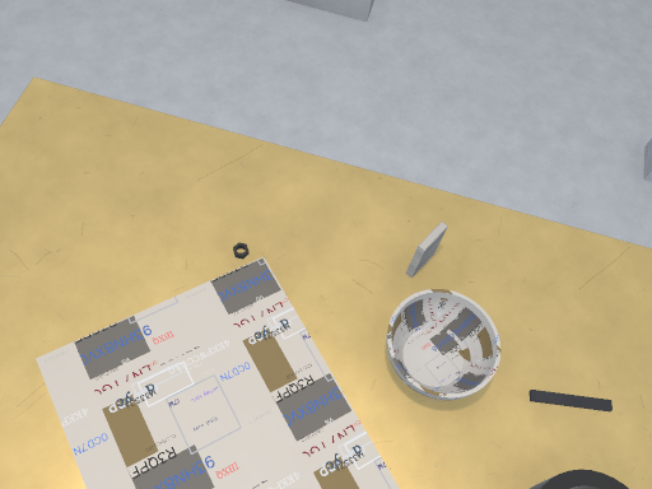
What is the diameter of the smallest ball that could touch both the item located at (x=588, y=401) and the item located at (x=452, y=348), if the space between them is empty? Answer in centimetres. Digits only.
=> 4.8
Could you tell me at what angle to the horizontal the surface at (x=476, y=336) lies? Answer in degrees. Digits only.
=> 63
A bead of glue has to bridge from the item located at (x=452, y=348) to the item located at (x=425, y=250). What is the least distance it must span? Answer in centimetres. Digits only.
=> 3.2
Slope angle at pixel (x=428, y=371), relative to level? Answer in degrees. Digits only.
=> 0
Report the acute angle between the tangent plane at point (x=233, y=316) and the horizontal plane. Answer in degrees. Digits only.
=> 0
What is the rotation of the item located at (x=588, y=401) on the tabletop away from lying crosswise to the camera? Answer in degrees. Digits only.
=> 6
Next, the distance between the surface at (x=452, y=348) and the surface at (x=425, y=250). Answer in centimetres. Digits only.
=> 9.0
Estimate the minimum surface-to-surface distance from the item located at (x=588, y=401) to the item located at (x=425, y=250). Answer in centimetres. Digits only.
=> 14.2
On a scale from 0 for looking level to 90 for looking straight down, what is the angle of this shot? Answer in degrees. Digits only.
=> 60
